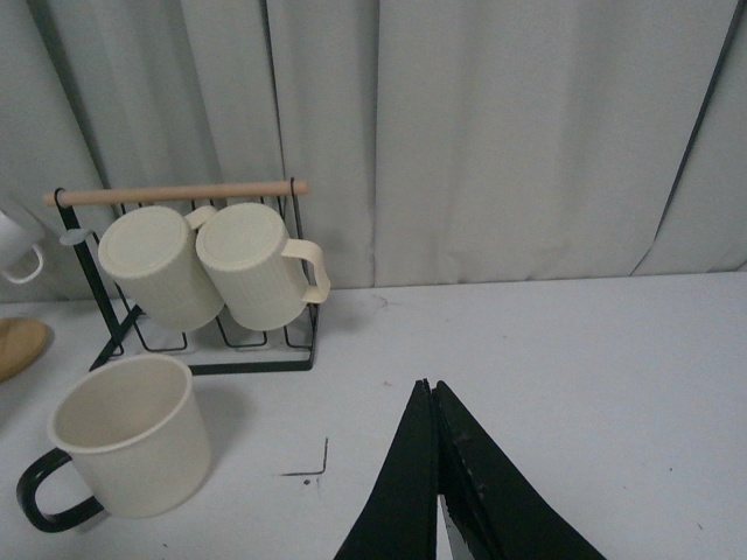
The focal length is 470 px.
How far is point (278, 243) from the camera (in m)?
0.381
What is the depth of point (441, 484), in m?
0.083
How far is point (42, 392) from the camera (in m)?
0.466
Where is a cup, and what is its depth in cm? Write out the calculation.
Location: (128, 425)
Opposite edges: (89, 374), (125, 517)
Size in pixels = sqrt((125 - 89)^2 + (517 - 374)^2) = 147 px
Real size: about 10.8 cm
Distance = focal length * real size / size in pixels = 470 * 10.8 / 147 = 34.5 cm
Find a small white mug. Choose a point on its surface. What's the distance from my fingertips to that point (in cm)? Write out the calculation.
Where the fingertips would meet: pixel (410, 390), depth: about 10.0 cm
Small white mug: pixel (146, 250), depth: about 37.8 cm
Ahead = object depth - fingertip depth = 37.8 - 10.0 = 27.8 cm
Right of the fingertips: about -19.4 cm
Down from the fingertips: about -5.2 cm
Total distance = sqrt(ahead^2 + right^2 + down^2) = sqrt(27.8^2 + (-19.4)^2 + (-5.2)^2) = 34.3 cm
